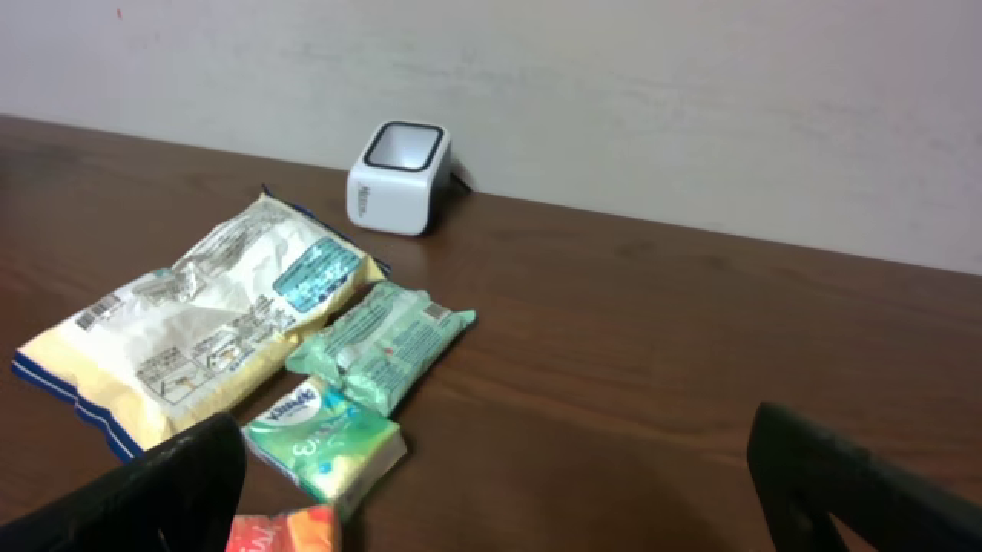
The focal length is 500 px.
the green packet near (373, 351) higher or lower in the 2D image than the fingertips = higher
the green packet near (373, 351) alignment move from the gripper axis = left by 0.07 m and down by 0.11 m
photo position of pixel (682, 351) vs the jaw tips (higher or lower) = higher
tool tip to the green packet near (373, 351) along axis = 0.20 m
